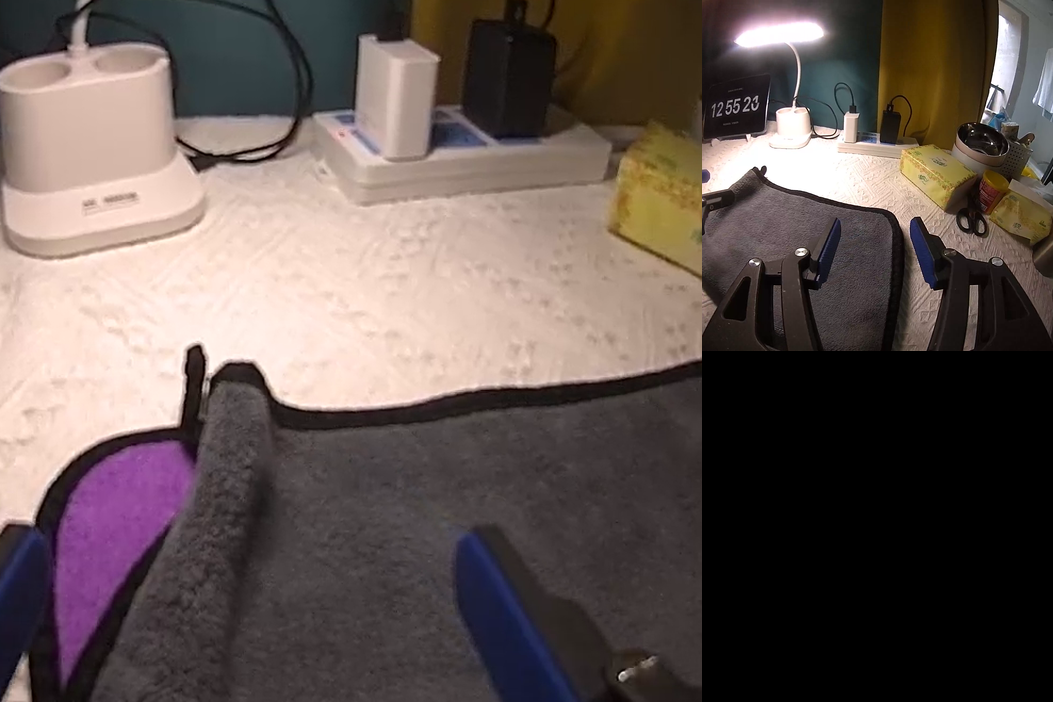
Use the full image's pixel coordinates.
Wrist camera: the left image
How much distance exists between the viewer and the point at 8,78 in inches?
11.09

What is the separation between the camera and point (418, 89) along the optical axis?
0.320 meters

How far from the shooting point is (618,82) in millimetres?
425

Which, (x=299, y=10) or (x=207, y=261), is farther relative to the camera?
(x=299, y=10)

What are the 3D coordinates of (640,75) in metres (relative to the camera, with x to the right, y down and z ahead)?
(0.221, -0.201, 0.418)

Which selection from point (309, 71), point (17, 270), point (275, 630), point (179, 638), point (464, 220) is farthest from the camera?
point (309, 71)

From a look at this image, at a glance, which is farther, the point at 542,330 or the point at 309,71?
the point at 309,71

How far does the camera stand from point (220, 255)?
29.7cm

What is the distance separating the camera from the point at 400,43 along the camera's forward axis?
326 mm

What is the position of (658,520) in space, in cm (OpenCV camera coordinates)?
(10.8, 5.7, 20.2)

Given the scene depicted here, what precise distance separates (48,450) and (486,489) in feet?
0.486

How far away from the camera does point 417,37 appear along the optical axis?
40.6 cm

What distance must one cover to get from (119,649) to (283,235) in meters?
0.219

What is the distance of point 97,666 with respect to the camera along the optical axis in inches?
5.72

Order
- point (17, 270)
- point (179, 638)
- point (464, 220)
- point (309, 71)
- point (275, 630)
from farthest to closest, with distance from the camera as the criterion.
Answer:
point (309, 71), point (464, 220), point (17, 270), point (275, 630), point (179, 638)

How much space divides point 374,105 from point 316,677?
0.285 metres

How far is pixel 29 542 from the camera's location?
3.73 inches

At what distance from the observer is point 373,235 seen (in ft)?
1.067

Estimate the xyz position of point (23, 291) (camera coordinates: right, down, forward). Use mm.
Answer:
(-144, -28, 263)

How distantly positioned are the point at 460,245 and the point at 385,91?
0.293 ft

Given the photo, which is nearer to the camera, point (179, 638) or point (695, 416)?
point (179, 638)

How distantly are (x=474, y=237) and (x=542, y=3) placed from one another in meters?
0.188
